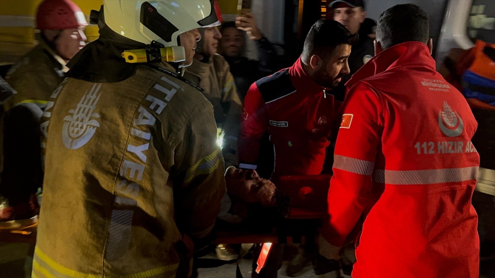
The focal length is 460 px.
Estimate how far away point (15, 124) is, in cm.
223.8
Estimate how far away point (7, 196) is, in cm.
227.1
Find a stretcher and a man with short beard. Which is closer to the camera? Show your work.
Stretcher: pixel (291, 226), depth ≈ 187.8 cm
Man with short beard: pixel (298, 108), depth ≈ 237.3 cm
Compare the depths: 187.8 < 237.3
Answer: stretcher
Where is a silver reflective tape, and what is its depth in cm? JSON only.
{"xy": [426, 176], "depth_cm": 157.8}
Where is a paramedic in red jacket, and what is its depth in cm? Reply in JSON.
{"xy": [405, 162], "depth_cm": 157.2}
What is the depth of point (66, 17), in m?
2.259
